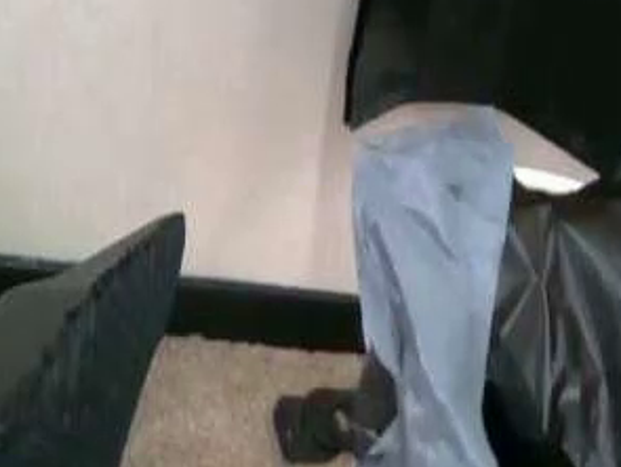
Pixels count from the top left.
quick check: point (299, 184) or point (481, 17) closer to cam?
Point (481, 17)
